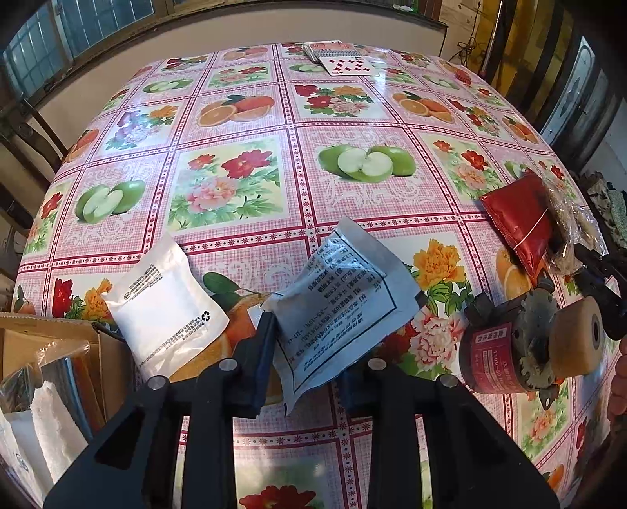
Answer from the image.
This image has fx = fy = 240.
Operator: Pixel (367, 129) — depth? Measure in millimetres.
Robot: ~213 millimetres
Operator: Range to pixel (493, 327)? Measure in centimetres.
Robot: ~9.7 centimetres
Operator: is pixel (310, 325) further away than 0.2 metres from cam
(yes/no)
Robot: no
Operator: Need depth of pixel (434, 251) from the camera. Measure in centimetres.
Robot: ~15.2 centimetres
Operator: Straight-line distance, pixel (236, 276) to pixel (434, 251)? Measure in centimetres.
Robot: ~13.4 centimetres
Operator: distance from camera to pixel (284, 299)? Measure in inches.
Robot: ~4.5 inches
